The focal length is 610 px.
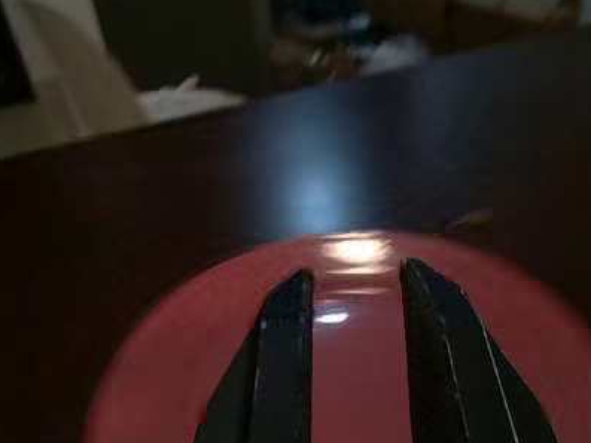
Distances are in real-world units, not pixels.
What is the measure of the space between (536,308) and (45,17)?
2.932ft

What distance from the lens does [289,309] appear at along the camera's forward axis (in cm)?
9.4

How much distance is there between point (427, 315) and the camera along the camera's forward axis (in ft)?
0.296

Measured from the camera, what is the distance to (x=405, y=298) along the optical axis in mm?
107

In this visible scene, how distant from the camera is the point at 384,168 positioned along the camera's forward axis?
1.597ft

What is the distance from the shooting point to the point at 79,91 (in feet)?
3.243

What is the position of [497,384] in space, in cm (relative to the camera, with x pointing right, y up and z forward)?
(2.6, -2.1, 7.7)

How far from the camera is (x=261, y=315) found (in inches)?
3.63

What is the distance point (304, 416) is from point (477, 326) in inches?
1.11

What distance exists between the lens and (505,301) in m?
0.305

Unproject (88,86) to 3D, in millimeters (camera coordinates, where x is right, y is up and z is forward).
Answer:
(-328, 215, 966)

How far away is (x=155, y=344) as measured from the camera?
30.9cm

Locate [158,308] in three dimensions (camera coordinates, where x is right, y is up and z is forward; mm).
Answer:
(-74, -47, 333)

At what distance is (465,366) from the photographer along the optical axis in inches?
3.09
